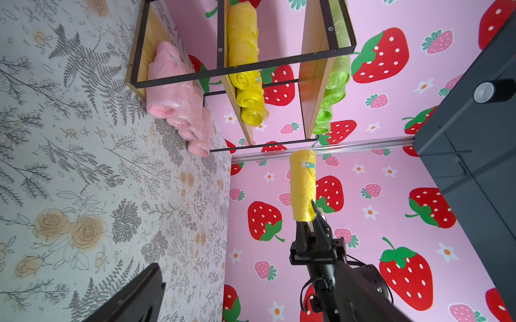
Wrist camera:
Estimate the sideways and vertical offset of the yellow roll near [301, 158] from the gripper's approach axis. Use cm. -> To center the yellow roll near [301, 158] on the tool axis, the gripper moves 9.8 centimetres right and 5.6 centimetres down.
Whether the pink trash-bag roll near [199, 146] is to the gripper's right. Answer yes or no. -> No
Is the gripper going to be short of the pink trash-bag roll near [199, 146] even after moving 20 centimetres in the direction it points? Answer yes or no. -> Yes
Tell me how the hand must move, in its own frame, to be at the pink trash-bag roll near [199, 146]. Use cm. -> You'd move 13.8 centimetres left, 8.4 centimetres down and 38.9 centimetres forward.
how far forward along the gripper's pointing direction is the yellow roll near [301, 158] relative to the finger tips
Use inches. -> Something like 10.2 inches.
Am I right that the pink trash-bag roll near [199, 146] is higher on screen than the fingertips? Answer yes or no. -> Yes.
